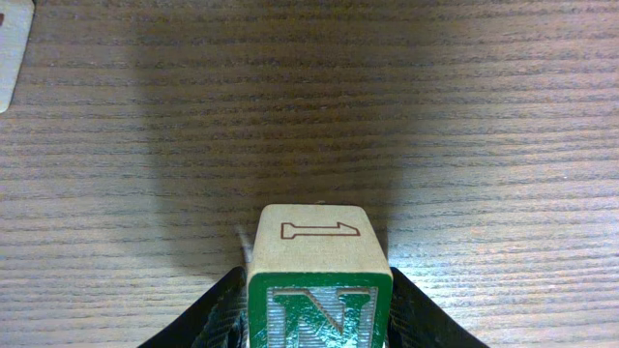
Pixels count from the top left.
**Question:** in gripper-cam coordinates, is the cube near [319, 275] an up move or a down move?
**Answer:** up

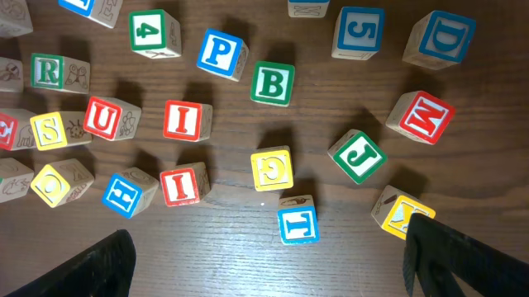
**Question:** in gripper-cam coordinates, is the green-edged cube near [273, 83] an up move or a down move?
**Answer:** up

